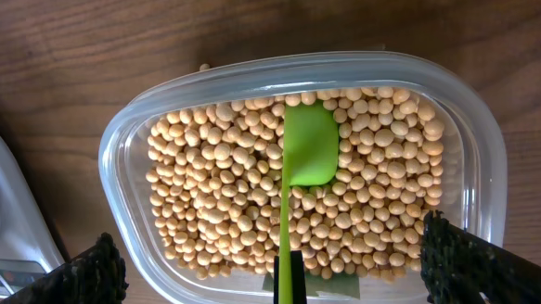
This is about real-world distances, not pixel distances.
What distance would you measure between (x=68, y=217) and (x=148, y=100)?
210 mm

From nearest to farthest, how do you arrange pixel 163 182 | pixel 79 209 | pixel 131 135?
pixel 131 135, pixel 163 182, pixel 79 209

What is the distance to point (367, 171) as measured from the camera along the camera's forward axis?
134 mm

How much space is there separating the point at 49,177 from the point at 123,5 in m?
0.164

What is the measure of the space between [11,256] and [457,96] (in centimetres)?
35.9

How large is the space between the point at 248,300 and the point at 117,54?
171 mm

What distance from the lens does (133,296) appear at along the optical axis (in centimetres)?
28.2

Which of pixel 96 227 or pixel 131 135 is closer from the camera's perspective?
pixel 131 135

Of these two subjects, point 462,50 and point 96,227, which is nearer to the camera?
point 462,50

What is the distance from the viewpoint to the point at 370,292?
142 mm

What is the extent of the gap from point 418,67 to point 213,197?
4.08 inches

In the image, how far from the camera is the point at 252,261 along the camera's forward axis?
6.20 inches

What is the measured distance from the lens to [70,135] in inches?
8.92

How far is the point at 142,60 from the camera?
19.0cm

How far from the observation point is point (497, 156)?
0.319ft

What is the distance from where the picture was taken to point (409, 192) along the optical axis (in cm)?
13.3

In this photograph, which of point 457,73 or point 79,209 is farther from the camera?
point 79,209

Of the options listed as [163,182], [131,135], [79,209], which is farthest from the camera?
[79,209]

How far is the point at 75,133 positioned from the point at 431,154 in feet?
0.781

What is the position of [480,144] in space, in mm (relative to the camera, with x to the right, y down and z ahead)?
(66, -3, 97)

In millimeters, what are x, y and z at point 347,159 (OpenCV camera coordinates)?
(34, 3, 134)

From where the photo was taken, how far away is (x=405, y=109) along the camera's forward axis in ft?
0.392

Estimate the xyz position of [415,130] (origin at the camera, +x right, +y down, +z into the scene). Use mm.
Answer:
(58, -9, 123)
